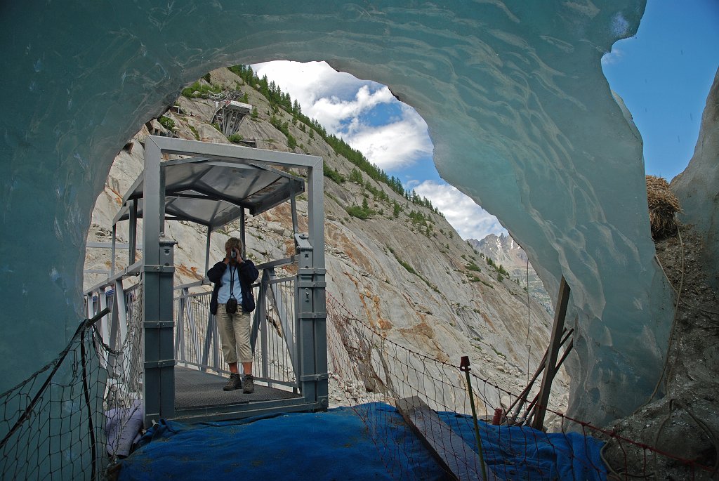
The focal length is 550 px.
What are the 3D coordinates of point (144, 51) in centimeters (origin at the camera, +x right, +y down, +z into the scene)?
(-160, -140, 410)

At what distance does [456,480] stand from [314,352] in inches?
95.3

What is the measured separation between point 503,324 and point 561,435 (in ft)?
77.8

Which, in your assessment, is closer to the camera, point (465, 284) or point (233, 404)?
point (233, 404)

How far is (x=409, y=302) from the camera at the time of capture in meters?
20.8

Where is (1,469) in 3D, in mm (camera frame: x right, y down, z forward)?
(-2043, 1305, 3143)

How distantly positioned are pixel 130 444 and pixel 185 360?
179 inches

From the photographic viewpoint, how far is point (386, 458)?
4.12 metres

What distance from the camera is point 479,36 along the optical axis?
4.41 metres

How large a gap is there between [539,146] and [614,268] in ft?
4.35

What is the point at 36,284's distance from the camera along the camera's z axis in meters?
3.55

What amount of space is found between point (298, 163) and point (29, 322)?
3170mm

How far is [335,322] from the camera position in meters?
9.54

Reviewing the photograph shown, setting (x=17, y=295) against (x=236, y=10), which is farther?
(x=236, y=10)

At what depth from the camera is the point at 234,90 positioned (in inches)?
1177

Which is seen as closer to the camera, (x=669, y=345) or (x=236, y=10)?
(x=236, y=10)

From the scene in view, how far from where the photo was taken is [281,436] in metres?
4.45

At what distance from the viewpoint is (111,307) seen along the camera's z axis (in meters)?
7.46

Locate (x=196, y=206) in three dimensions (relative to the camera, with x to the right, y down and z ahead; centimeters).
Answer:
(-241, -50, 812)

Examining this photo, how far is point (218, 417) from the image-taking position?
5.24 m

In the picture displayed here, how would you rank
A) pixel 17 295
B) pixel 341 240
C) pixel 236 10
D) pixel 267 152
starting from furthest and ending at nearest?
pixel 341 240, pixel 267 152, pixel 236 10, pixel 17 295

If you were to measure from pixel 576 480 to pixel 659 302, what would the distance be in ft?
7.04

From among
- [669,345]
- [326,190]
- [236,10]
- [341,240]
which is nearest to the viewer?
[236,10]
